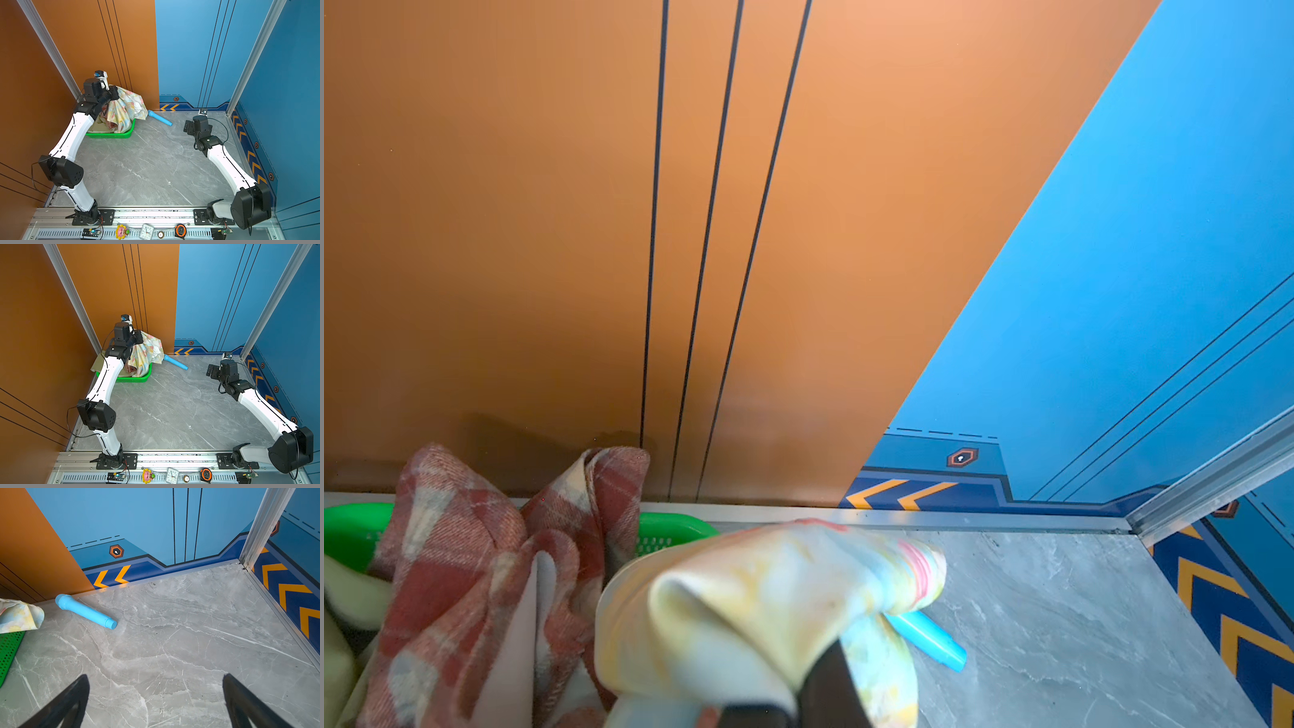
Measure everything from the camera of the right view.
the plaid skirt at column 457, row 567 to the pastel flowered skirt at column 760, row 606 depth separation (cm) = 19.4
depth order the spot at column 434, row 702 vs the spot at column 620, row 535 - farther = spot at column 620, row 535
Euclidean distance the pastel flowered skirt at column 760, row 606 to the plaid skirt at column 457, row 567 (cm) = 31.4
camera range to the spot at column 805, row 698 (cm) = 6.1
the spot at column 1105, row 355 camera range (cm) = 45.9
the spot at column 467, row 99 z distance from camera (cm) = 22.0
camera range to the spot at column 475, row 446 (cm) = 40.5
